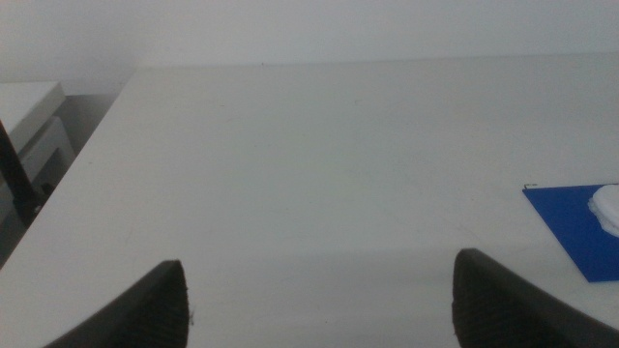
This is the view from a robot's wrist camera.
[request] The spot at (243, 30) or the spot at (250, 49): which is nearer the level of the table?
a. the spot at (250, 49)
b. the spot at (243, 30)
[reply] a.
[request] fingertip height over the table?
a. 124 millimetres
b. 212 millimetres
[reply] a.
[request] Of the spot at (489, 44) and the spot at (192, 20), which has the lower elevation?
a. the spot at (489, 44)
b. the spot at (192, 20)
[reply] a.
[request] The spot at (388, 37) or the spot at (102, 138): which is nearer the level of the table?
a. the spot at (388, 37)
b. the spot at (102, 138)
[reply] b.
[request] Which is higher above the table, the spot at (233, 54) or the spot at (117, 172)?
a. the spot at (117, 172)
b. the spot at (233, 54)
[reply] b.
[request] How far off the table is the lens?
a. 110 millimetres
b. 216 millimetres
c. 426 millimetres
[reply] b.
